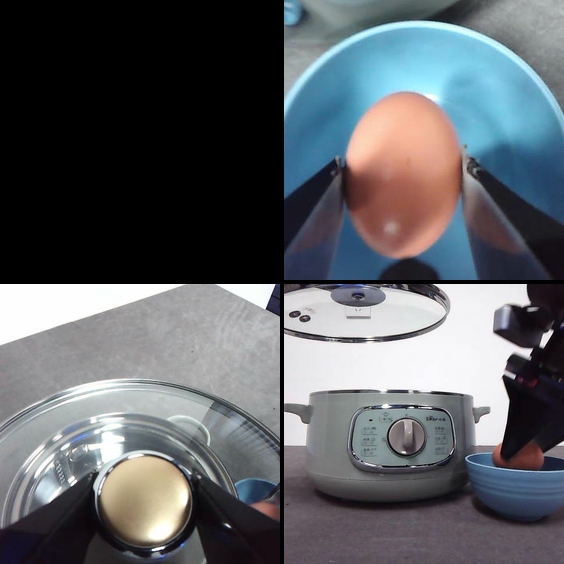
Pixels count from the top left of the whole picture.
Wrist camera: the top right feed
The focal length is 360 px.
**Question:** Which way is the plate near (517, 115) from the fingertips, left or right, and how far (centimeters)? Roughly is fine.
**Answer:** 5 centimeters right or so.

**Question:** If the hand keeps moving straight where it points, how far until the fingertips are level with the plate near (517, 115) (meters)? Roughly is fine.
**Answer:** Approx. 0.04 meters.

